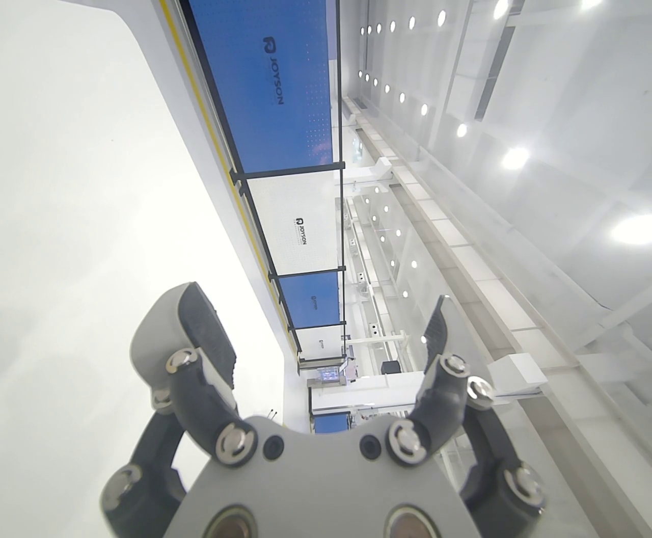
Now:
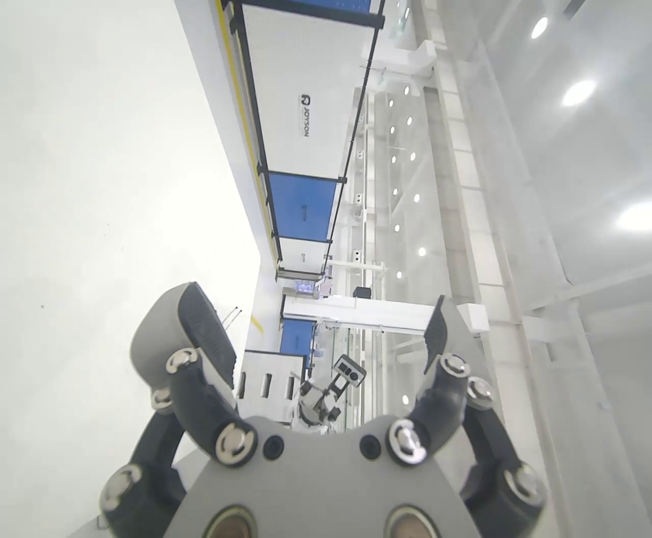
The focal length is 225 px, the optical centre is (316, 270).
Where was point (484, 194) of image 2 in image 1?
[474, 248]
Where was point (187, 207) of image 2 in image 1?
[231, 331]
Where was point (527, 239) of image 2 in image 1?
[537, 278]
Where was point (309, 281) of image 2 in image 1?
[333, 367]
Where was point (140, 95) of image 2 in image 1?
[208, 275]
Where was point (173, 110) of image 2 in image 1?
[223, 274]
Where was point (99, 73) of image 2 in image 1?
[193, 275]
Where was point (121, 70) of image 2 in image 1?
[201, 268]
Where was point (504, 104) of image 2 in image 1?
[457, 180]
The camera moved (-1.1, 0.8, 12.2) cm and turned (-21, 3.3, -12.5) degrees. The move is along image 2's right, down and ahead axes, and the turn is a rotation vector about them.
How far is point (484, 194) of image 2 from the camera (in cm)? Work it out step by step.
In image 1: (474, 248)
Lens distortion: small
Without the rotation = (474, 248) rotated by (21, -3.3, 12.5) degrees = (477, 198)
Shift in x = 477 - 484 = -7 px, too small to triangulate
Depth ≈ 349.1 cm
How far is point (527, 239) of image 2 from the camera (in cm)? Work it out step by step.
In image 1: (537, 278)
Lens distortion: small
Without the rotation = (537, 278) rotated by (21, -3.3, 12.5) degrees = (518, 241)
Shift in x = 518 - 527 = -9 px, too small to triangulate
Depth ≈ 282.8 cm
